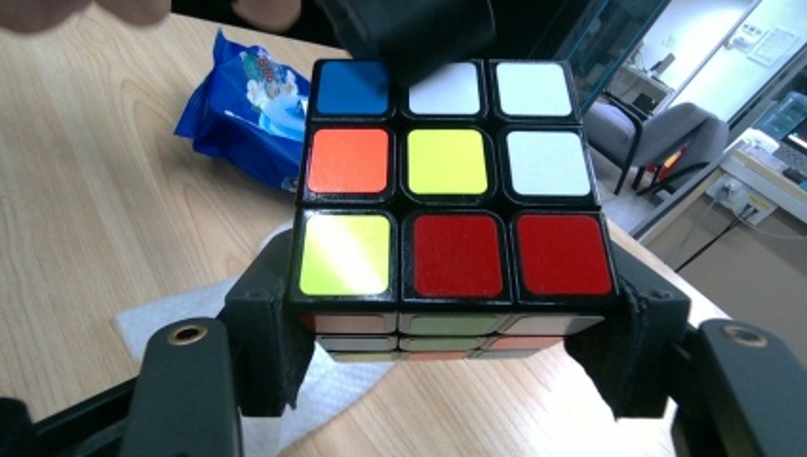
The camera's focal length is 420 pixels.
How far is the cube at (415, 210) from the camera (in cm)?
7.8
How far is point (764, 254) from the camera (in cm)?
124.4
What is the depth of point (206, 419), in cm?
4.8
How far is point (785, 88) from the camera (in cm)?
342.6
